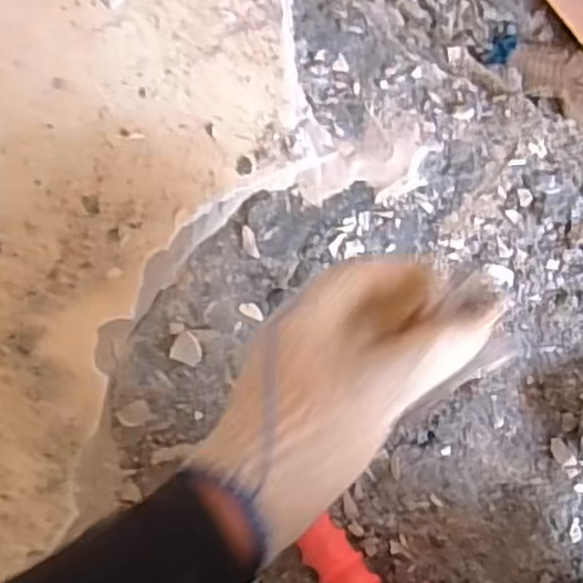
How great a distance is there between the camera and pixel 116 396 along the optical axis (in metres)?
0.545

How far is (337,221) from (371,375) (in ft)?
0.774

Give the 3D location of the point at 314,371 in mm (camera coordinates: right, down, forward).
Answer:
(12, 36, 335)

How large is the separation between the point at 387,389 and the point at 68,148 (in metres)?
0.339

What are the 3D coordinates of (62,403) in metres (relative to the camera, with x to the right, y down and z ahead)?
(-0.151, 0.078, 0.545)

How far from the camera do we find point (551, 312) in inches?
20.32

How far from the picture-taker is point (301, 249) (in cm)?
54.6

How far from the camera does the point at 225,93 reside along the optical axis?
1.828ft

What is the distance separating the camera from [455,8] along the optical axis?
0.661 metres

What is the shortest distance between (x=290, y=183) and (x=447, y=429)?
20.6cm

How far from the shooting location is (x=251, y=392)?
0.337 metres

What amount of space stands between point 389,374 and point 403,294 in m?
0.069

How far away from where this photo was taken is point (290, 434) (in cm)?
31.1

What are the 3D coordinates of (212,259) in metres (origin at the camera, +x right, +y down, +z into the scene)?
(-0.051, -0.021, 0.552)

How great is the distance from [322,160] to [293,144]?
0.074ft

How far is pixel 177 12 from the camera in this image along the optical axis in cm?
57.1

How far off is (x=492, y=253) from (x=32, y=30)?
1.177 feet

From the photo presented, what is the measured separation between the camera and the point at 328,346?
1.142ft
